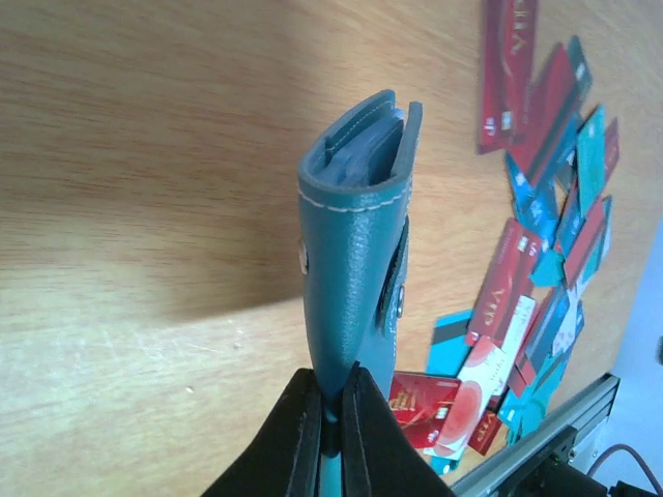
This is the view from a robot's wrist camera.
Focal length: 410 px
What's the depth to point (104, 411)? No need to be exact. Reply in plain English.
About 136 millimetres from the camera.
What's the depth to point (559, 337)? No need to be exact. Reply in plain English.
About 420 millimetres from the camera.
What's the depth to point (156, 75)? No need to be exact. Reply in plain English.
About 121 millimetres from the camera.
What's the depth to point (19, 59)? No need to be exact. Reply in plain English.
About 100 millimetres from the camera.
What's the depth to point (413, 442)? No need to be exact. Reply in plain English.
About 277 millimetres from the camera.
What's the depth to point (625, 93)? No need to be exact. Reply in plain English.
About 371 millimetres from the camera.
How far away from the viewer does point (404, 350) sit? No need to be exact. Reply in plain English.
Depth: 244 millimetres.
